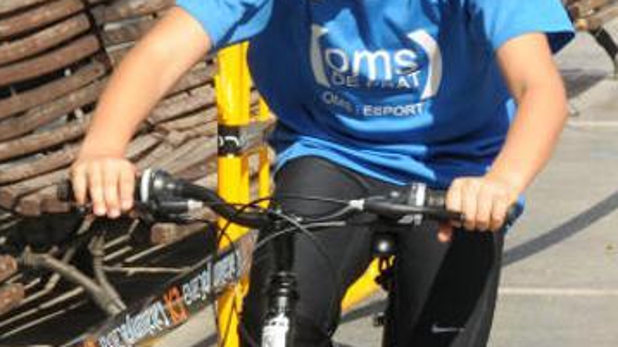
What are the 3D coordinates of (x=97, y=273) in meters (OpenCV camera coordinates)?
(-0.62, 0.29, 8.25)

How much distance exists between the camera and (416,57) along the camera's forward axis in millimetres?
4601

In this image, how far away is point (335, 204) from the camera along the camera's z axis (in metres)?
4.43

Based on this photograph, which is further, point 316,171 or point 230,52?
point 230,52

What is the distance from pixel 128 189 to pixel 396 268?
0.72 meters

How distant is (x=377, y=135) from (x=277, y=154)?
284 millimetres

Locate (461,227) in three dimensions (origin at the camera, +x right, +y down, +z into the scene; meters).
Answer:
(0.23, 0.08, 4.13)

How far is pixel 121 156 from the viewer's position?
13.9 feet

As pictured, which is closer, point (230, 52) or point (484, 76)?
point (484, 76)

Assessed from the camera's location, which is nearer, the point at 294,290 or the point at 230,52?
the point at 294,290

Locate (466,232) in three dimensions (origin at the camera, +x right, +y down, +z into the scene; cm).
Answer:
(26, 10, 464)

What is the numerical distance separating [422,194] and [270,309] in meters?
0.31

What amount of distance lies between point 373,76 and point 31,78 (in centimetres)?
413

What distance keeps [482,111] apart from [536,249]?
5105 millimetres

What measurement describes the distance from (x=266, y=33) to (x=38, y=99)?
12.6ft

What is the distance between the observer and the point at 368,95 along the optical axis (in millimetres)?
4673

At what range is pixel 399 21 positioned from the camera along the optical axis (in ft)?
15.0

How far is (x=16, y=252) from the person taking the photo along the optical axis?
823 cm

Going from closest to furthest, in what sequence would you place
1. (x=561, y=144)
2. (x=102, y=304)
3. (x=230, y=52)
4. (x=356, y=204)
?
(x=356, y=204)
(x=230, y=52)
(x=102, y=304)
(x=561, y=144)

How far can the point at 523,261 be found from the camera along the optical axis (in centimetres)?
959

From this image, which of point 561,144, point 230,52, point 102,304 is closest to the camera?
point 230,52

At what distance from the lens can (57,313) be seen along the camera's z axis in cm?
898

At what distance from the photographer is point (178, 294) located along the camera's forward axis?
5.09 metres
